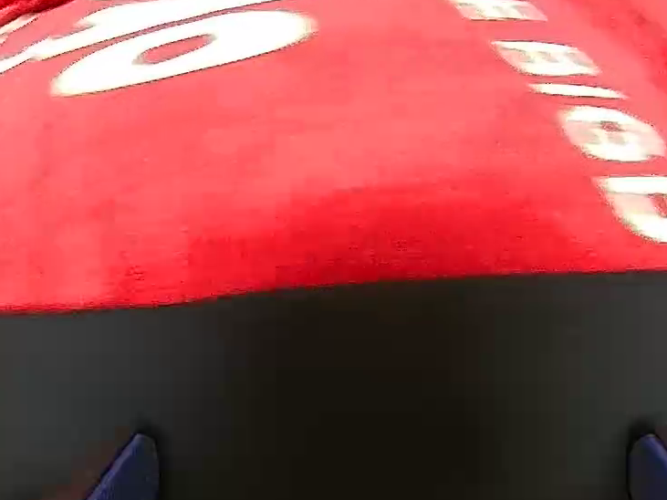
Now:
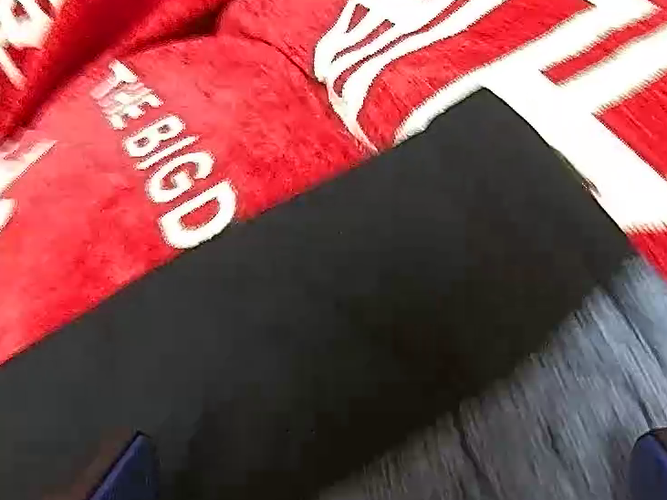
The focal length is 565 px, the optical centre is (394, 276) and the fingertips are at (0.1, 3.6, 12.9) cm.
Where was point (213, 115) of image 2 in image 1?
[631, 81]
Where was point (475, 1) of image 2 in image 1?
out of view
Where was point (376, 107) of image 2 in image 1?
out of view
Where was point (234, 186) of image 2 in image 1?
out of view
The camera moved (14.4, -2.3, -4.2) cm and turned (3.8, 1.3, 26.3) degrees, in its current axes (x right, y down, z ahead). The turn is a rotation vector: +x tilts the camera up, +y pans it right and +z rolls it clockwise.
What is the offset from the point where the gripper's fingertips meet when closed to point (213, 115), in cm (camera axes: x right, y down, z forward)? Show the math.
Same point in image 1: (631, 81)
Lens distortion: too large to triangulate
Estimated depth ≈ 26.8 cm
Right of the camera ≈ -9.2 cm
Down from the camera ≈ -8.2 cm
Offset = (right, down, depth) − fingertips = (-9.2, -8.2, 26.8) − (0.1, 3.6, 12.9) = (-9.3, -11.8, 13.9) cm
Would closing now pinch that exact spot? no
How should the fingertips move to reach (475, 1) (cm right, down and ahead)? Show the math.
Same point in image 1: out of view, so can't triangulate
Estimated depth ≈ 24.7 cm
Right of the camera ≈ 3.9 cm
Down from the camera ≈ -13.3 cm
Offset = (right, down, depth) − fingertips = (3.9, -13.3, 24.7) − (0.1, 3.6, 12.9) = (3.8, -16.9, 11.8) cm
Would closing now pinch that exact spot? no
